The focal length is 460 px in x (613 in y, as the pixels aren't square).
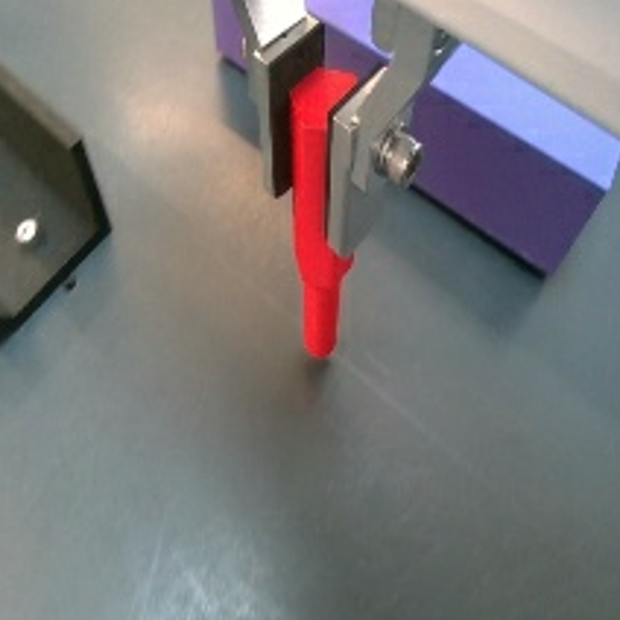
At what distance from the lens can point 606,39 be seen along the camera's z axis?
0.059 m

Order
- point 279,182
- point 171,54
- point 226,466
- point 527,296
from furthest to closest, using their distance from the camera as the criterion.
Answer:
point 171,54 → point 527,296 → point 226,466 → point 279,182

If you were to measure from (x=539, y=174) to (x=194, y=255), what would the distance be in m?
0.169

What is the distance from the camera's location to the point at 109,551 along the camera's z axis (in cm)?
17.6

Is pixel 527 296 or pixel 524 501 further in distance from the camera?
pixel 527 296

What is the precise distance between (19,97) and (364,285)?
0.178 meters

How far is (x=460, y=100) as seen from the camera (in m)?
0.215

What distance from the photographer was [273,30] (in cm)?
12.7

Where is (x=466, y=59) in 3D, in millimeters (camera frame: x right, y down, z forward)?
(79, -94, 228)

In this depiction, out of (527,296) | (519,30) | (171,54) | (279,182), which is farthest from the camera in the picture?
(171,54)

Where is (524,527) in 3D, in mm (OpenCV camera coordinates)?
(88, 67, 191)

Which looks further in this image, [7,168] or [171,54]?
[171,54]

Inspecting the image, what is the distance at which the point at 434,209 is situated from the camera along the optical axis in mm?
258

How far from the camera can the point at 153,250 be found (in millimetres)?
234

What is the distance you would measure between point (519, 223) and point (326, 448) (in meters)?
0.130

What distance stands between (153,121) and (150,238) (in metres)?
0.069

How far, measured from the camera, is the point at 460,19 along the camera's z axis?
7.1 cm

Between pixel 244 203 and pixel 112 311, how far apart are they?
8.1 cm

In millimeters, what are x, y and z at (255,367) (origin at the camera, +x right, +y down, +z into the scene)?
(-25, 20, 212)

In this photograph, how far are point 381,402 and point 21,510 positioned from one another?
0.154 metres

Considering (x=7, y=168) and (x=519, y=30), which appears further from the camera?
(x=7, y=168)

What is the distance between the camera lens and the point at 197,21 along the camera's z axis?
1.035ft

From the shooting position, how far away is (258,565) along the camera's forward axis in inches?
7.02
